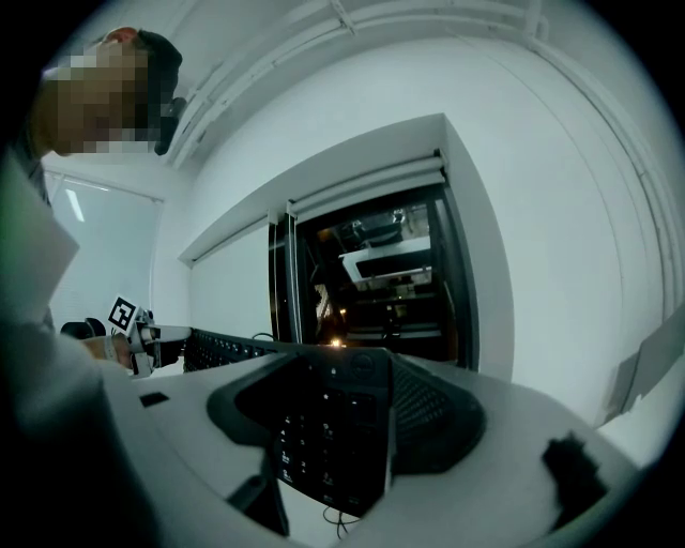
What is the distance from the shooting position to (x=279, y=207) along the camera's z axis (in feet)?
2.573

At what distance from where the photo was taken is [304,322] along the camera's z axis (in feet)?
2.349

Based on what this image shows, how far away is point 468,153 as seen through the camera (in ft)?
0.998

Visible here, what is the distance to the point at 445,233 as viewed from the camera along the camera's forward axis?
560mm

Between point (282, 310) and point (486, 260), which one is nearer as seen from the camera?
point (486, 260)

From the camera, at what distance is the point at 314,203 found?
28.20 inches

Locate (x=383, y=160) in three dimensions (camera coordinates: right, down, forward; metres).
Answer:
(0.151, -0.448, 0.547)

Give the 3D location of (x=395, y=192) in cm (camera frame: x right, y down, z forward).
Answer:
(20.2, -33.1, 59.2)

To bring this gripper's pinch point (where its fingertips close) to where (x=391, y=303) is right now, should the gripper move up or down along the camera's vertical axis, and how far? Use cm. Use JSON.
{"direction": "down", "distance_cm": 10.4}

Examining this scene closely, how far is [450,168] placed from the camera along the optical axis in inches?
18.17

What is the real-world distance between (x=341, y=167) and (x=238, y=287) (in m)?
0.848

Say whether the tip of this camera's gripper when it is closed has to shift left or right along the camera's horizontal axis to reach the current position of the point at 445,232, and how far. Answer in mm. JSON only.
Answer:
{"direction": "right", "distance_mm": 398}

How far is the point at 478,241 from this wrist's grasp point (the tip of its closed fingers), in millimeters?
517

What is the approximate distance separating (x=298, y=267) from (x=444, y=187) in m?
0.722

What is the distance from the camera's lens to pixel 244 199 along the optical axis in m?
0.675

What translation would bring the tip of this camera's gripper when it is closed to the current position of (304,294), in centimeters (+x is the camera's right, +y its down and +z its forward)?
(-18.6, 4.4, 64.6)

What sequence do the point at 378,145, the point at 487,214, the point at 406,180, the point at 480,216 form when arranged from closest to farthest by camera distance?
the point at 487,214 → the point at 480,216 → the point at 378,145 → the point at 406,180

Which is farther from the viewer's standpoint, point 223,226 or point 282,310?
point 223,226

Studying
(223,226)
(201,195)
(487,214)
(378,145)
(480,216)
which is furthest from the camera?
(201,195)

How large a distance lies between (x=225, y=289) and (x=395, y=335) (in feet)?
3.554

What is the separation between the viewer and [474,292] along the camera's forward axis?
0.473 meters

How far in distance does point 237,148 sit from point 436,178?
4.236 feet

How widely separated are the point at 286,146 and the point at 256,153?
0.266 meters

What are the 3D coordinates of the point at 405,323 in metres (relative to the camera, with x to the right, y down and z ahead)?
(0.320, 0.262, 0.814)

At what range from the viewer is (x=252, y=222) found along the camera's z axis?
86.7 centimetres

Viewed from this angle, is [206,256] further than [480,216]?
Yes

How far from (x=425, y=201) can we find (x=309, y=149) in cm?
51.2
